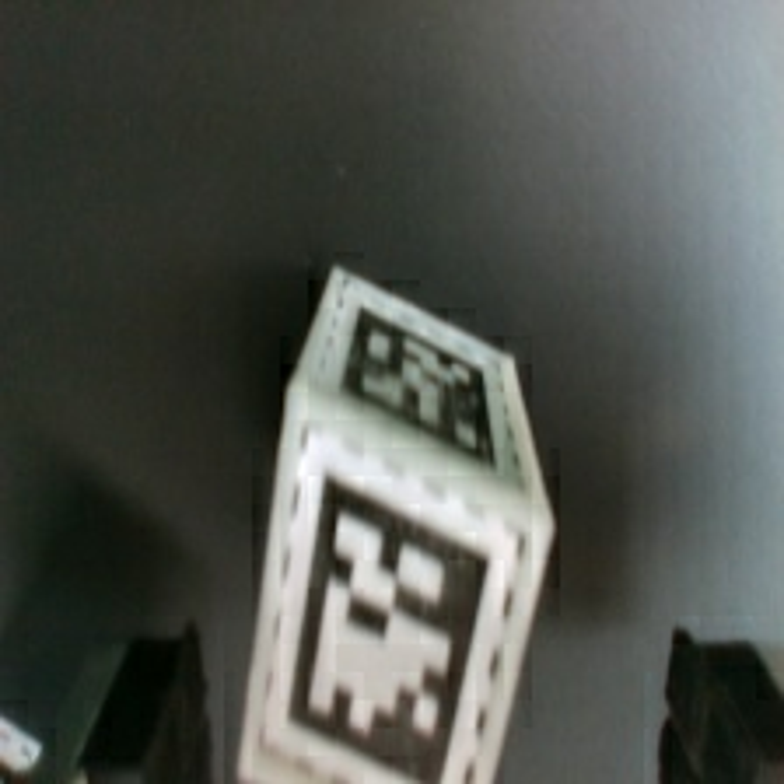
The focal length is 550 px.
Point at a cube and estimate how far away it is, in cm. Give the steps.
Location: (411, 540)
Endpoints: (270, 523), (544, 560)
Apparent span = √((544 - 270)² + (560 - 523)²) = 276 px
Actual span ≈ 3.1 cm
Distance = focal length × actual span / apparent span = 550 × 3.1 / 276 = 6.2 cm
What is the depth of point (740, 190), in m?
0.083
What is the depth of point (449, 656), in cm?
6.6
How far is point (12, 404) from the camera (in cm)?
9.6
